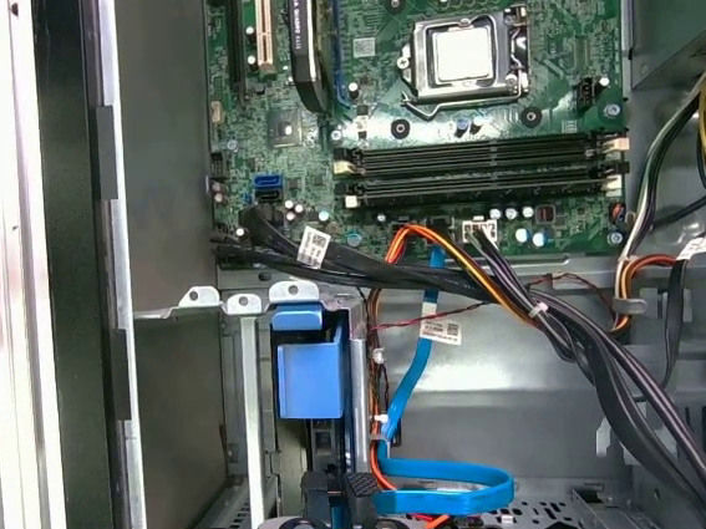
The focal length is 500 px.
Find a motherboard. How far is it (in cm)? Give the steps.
Position in the image: (455, 117)
Edge pixels: (211, 128), (624, 128)
Size in pixels = 624 - 211 = 413 px
True size ≈ 24.6 cm
Depth = focal length · true size / size in pixels = 500 · 24.6 / 413 = 29.8 cm
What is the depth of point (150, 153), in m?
0.233
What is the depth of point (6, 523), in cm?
37.9
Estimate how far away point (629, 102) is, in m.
0.287
